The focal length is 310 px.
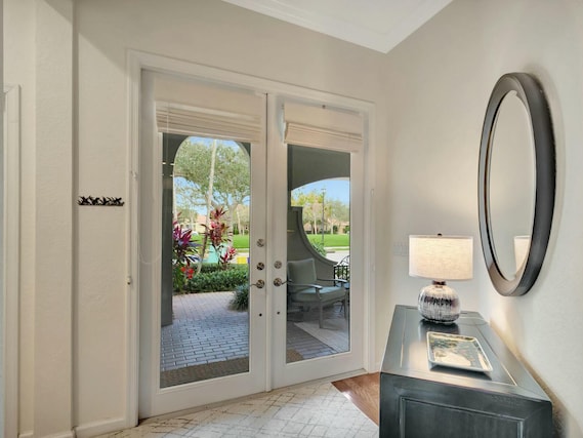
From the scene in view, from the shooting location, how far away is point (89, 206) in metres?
1.95

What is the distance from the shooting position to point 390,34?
8.67 feet

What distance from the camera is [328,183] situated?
2.72m

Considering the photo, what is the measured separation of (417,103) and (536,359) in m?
1.97

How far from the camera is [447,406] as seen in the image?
103cm

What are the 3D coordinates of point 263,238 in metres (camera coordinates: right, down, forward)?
(-0.21, 0.15, 2.46)

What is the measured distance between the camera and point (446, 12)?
2.23 m

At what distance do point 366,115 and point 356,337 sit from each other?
6.55ft

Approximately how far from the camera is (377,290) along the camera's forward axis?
2763 millimetres

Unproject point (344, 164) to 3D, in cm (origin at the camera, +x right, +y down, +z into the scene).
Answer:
(48, -48, 277)

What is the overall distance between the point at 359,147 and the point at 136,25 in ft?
6.01

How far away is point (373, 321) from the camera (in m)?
2.75

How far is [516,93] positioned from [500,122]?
23 centimetres

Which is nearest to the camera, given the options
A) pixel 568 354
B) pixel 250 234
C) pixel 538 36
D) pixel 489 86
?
pixel 568 354

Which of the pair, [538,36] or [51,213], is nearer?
[538,36]

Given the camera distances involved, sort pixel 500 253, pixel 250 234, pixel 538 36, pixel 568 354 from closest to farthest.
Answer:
pixel 568 354 → pixel 538 36 → pixel 500 253 → pixel 250 234

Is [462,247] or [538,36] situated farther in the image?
[462,247]

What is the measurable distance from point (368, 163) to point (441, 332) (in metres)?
1.64

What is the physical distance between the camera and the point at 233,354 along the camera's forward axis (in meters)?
2.37

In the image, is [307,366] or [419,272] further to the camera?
[307,366]

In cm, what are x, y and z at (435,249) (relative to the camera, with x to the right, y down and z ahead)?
(82, 17, 173)

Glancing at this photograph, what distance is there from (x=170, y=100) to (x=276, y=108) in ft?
2.57

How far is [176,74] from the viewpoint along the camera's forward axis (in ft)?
7.18
